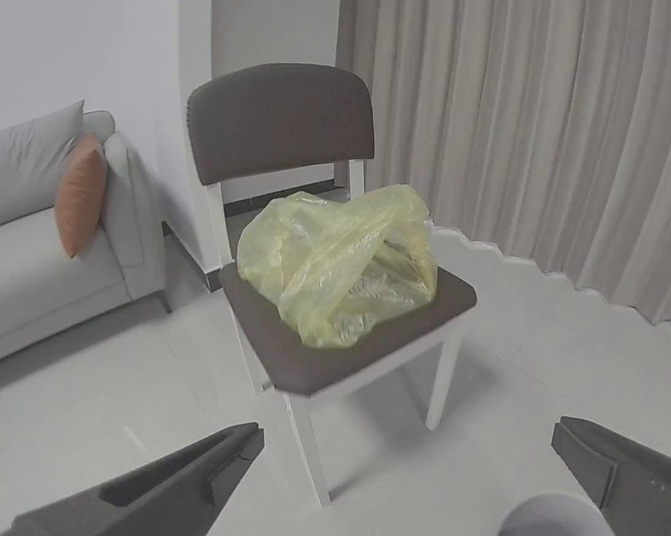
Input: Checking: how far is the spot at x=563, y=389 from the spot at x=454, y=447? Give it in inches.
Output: 16.8 in
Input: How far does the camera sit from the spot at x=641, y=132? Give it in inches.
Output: 31.9 in
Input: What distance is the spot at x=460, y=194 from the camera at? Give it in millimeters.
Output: 1646 mm
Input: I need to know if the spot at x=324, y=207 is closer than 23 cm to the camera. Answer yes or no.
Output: No
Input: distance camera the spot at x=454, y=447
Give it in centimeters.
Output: 70.1 cm
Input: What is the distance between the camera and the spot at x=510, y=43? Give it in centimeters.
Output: 110.5 cm
